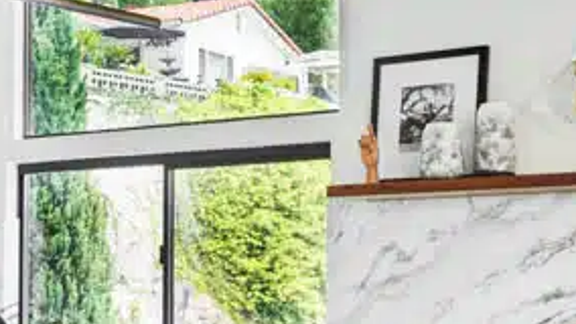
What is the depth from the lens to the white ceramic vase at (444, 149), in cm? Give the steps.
Opposite edges: (441, 120), (441, 179)
True size across the view ≈ 20.6 cm
Apparent size = 179 − 120 = 59 px
Focal length ≈ 1650 px
Depth = focal length × true size / apparent size = 1650 × 20.6 / 59 = 576.1 cm
